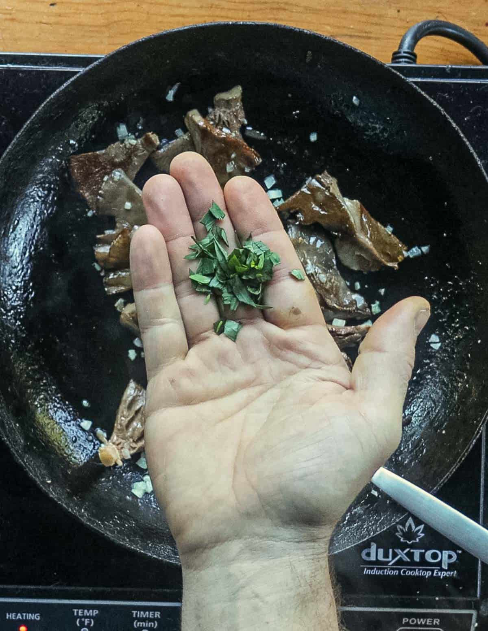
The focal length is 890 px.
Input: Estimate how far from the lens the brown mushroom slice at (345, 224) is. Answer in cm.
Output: It's about 49.7 cm away.
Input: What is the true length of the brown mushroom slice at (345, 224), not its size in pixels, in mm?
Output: 70 mm or so.
